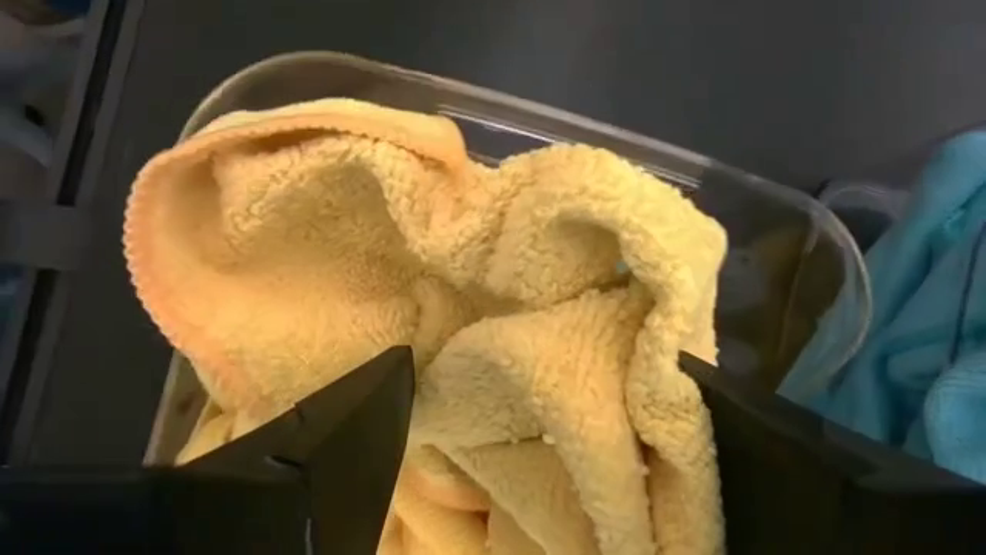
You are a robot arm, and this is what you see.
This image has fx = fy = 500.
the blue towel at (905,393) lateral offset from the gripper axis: 133 mm right
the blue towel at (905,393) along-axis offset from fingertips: 52 mm
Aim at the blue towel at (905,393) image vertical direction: Down
